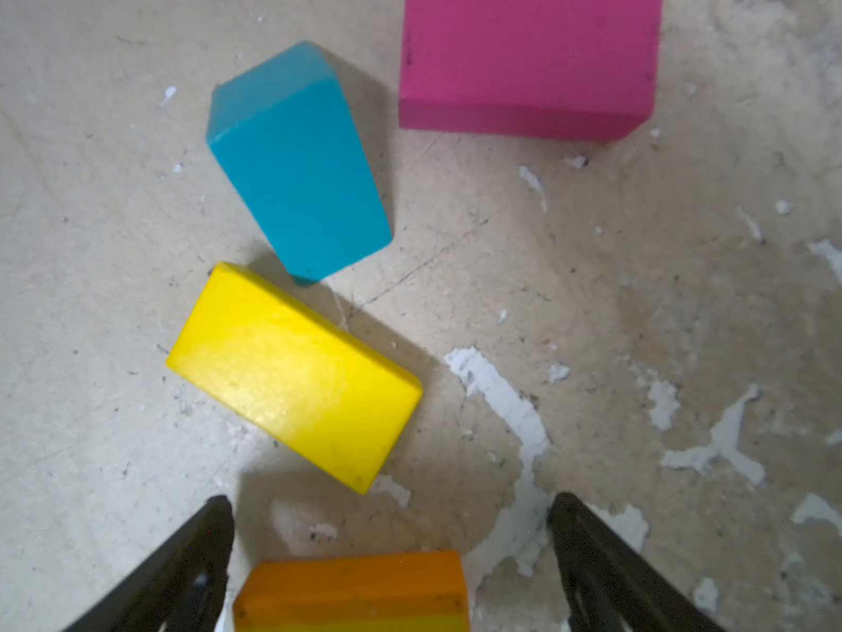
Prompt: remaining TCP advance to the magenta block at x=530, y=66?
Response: ~0.038 metres

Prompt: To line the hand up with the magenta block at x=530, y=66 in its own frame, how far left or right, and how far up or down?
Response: right 0.035 metres, up 0.099 metres

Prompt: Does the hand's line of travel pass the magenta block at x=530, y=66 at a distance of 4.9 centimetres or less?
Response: no

